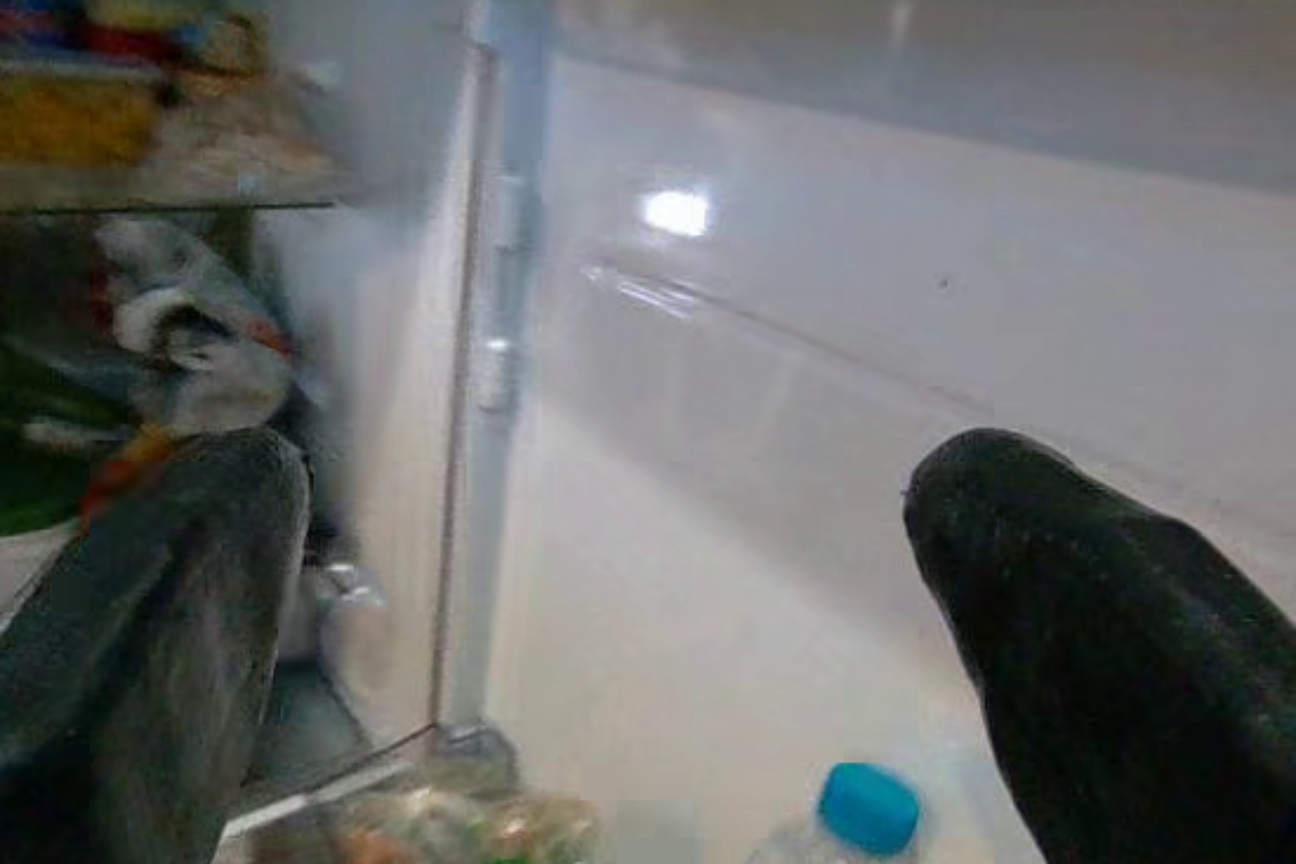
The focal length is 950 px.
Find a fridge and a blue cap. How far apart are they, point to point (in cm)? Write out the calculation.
Fridge: at (769, 175), depth ≈ 32.3 cm
Blue cap: at (868, 806), depth ≈ 29.8 cm
Difference across the image ≈ 20.6 cm
Depth difference = 32.3 - 29.8 = 2.5 cm
Total distance = √(difference across the image² + depth difference²) = √(20.6² + 2.5²) = 20.8 cm
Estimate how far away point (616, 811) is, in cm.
45.0
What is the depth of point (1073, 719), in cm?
7.4
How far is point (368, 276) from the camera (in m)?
0.59
